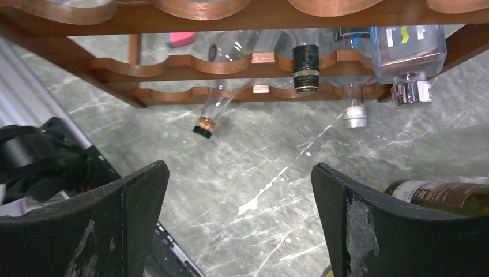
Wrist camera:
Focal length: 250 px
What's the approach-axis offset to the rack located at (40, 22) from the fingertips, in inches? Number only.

4.3

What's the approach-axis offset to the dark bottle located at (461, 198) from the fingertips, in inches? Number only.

1.3

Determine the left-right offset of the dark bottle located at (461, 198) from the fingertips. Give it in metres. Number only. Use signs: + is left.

-0.221

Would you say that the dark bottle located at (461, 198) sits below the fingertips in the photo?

yes

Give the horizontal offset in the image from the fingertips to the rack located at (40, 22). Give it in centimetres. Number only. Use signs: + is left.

+15.7

